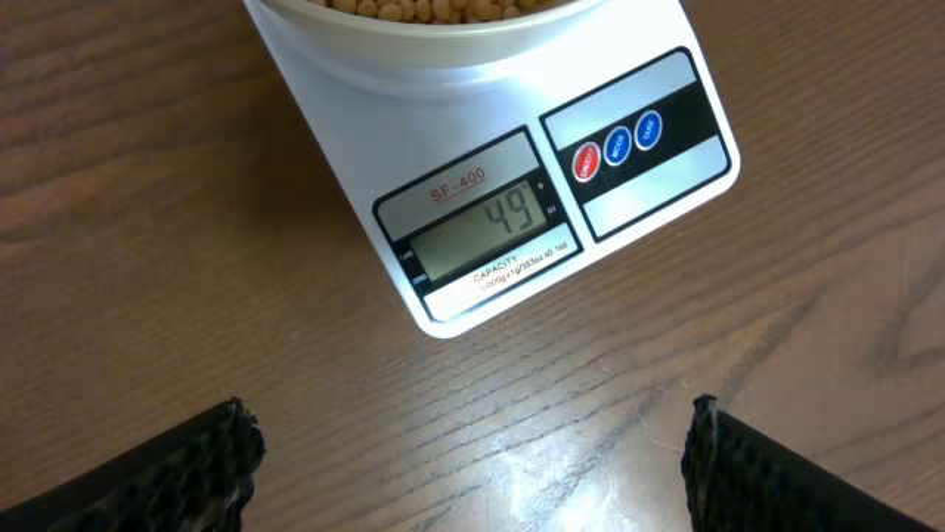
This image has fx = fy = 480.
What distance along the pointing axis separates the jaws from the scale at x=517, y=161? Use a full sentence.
Projected onto the approach axis, the distance from the fingertips to the scale at x=517, y=161 comes to 0.114 metres.

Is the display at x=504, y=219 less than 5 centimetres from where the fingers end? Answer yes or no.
No.

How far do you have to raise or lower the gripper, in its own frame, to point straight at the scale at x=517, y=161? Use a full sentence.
The TCP, moving up or down in gripper coordinates to center on the scale at x=517, y=161, needs to go 0.027 metres up.

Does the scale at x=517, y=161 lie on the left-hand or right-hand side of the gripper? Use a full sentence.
To grasp the scale at x=517, y=161, the jaws have to slide right.

